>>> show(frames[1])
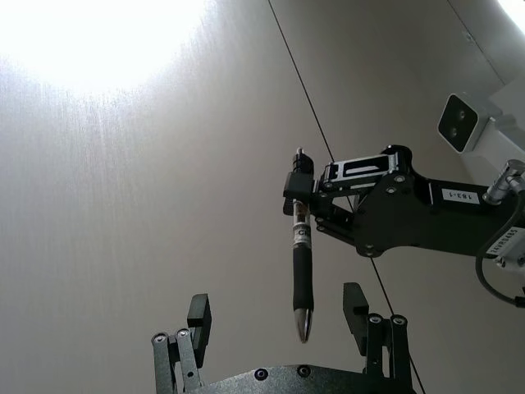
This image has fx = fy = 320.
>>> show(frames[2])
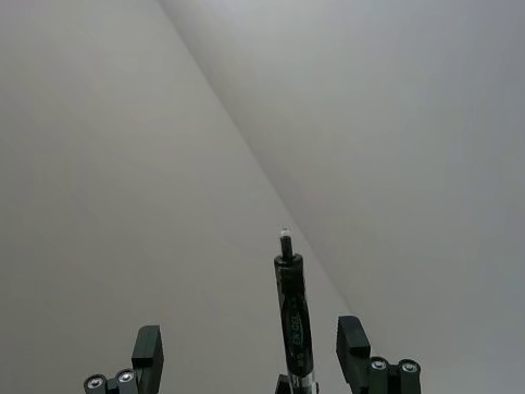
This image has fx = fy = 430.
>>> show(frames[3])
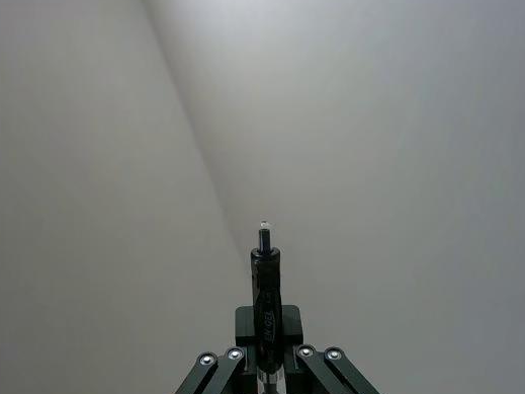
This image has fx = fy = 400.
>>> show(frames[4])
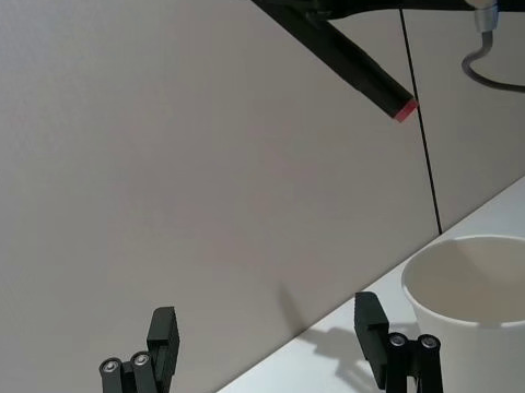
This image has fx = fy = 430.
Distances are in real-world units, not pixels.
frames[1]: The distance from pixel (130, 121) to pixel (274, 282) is 32.9 cm.
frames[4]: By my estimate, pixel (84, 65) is 28.4 cm from the camera.
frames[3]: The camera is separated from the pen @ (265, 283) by 14.2 cm.
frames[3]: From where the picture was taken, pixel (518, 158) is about 30.3 cm away.
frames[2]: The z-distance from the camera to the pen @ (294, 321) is 17.0 cm.
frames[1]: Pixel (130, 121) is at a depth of 50.1 cm.
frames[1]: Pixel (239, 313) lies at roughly 42.8 cm from the camera.
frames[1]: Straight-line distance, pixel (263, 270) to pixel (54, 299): 26.0 cm.
